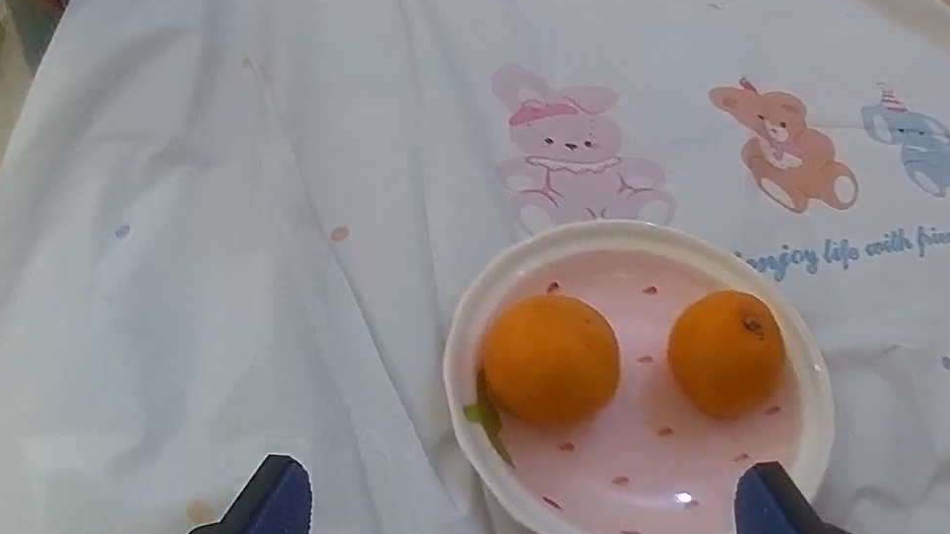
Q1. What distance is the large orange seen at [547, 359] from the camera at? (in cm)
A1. 25.7 cm

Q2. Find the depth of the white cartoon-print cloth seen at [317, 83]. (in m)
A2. 0.390 m

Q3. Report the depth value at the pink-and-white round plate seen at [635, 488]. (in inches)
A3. 10.9 in

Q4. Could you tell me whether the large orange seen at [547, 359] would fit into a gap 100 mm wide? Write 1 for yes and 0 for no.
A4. 1

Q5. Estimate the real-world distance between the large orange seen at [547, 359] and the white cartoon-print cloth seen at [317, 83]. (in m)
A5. 0.270 m

